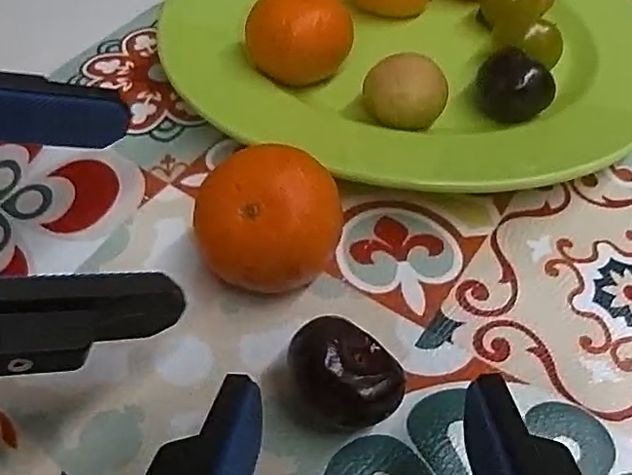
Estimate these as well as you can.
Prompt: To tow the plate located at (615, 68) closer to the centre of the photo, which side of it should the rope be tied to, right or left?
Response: left

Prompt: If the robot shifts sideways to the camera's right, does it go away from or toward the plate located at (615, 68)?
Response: toward

